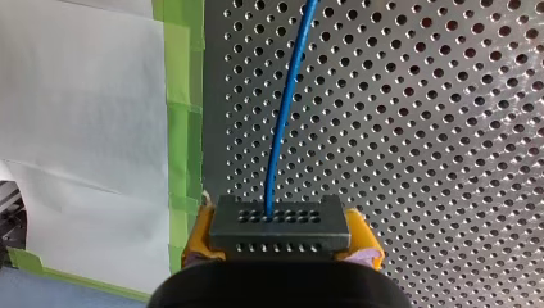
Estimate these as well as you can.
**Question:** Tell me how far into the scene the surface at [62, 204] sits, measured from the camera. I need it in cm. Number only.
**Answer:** 57.4

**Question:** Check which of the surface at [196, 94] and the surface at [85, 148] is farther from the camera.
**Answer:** surface at [85, 148]

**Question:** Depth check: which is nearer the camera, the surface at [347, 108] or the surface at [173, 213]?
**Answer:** surface at [347, 108]

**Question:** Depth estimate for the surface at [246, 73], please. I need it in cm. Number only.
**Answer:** 37.6

